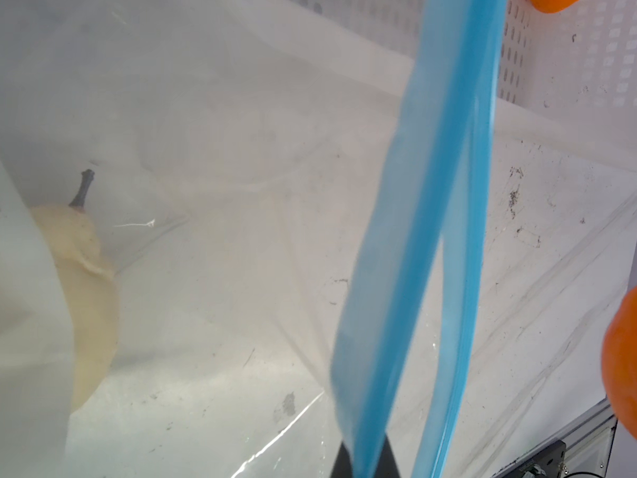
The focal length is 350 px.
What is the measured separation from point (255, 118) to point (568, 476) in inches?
27.73

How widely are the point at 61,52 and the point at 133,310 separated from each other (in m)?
0.117

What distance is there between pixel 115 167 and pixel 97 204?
0.019 m

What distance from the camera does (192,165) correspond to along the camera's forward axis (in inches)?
8.13

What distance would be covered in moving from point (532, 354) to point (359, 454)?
1.412 feet

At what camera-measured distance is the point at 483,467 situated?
0.401 meters

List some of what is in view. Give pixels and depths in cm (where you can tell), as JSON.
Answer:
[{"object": "zipper", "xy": [429, 186]}, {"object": "bag", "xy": [226, 278], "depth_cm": 22.5}]

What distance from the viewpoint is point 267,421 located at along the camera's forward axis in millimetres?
256

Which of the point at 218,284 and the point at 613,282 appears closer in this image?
the point at 218,284

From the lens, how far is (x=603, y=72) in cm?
27.4

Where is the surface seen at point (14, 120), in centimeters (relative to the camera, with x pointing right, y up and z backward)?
(-12.8, 4.7, -17.4)

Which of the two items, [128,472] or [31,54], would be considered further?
[128,472]

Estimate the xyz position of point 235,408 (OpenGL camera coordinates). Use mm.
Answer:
(-53, -105, -243)

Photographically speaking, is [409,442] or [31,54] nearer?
[31,54]

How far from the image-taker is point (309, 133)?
23.2 cm

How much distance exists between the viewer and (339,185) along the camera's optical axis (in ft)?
0.815

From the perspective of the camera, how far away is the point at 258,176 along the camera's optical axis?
0.223m

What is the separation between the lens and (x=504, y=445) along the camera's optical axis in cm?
41.6
